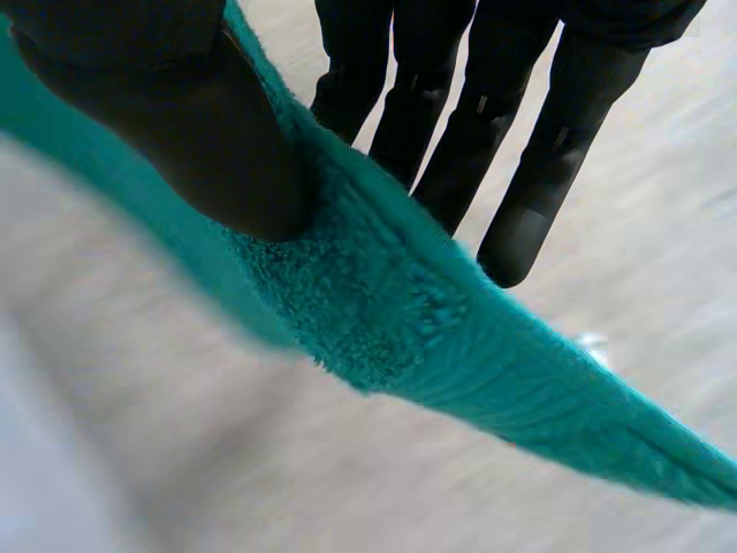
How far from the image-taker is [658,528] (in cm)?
53.7

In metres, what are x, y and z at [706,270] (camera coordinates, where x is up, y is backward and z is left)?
(0.003, -0.581, -0.442)

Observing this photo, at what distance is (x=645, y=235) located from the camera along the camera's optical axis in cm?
58.6

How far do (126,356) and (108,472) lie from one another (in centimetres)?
13.8

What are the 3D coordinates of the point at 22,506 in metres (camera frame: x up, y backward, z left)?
(-0.223, -0.429, 0.326)

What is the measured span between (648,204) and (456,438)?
394mm

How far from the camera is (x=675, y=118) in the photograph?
0.609 m

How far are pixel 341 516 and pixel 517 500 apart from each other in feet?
0.692

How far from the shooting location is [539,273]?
0.577 m

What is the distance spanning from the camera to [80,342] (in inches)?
21.90

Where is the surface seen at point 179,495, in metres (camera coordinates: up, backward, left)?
(-0.265, -0.534, 0.220)

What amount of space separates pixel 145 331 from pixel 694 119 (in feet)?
2.539

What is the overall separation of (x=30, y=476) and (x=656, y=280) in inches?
29.68

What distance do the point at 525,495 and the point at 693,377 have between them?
0.259 meters

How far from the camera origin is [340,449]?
0.544m

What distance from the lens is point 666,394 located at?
558 mm

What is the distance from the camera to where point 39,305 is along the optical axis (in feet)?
1.843

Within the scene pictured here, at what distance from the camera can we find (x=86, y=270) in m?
0.569
